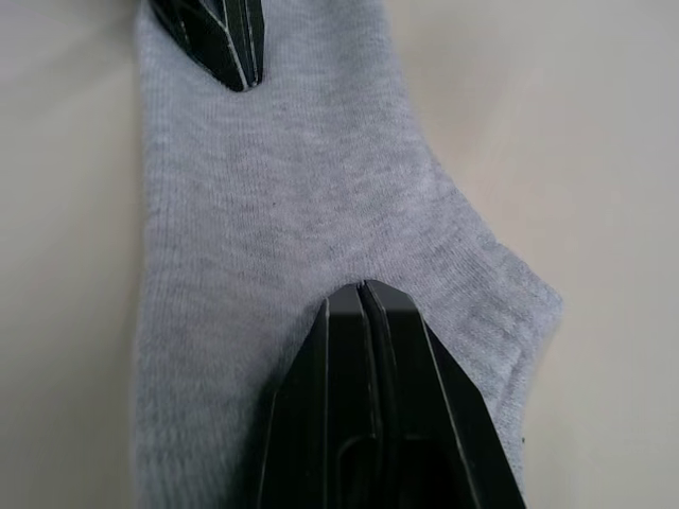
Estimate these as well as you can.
[request] Compared with the surface at <272, 31>, is the surface at <448, 361> farther from the camera?
[reply] no
[request] Compared with the surface at <209, 257>, is the surface at <389, 380> farther from the camera?
[reply] no
[request] Compared with the surface at <149, 178>, is the surface at <457, 369> farther from the camera?
[reply] no
[request] From the surface at <210, 451>, how far is the surface at <448, 361>?
[reply] approximately 40 millimetres
